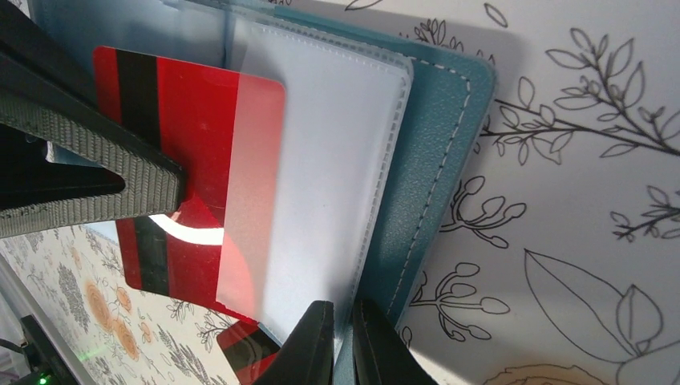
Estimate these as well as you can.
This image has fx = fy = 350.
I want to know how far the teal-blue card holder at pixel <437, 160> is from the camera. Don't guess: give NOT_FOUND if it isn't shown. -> Roughly 7.3 cm from the viewpoint.
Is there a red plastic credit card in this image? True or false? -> True
